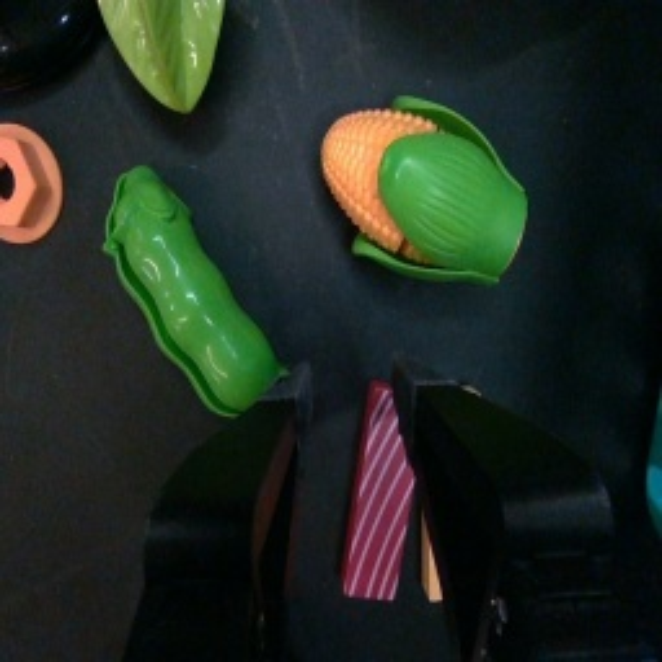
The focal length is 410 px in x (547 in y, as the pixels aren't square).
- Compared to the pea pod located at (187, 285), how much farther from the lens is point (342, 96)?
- About 2 cm
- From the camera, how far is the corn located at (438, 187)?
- About 13 cm
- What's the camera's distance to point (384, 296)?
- About 17 cm
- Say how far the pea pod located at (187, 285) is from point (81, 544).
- About 10 cm
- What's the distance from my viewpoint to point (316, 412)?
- About 17 cm
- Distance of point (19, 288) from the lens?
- About 15 cm
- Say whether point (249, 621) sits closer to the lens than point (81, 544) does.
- Yes
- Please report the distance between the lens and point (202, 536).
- About 7 cm
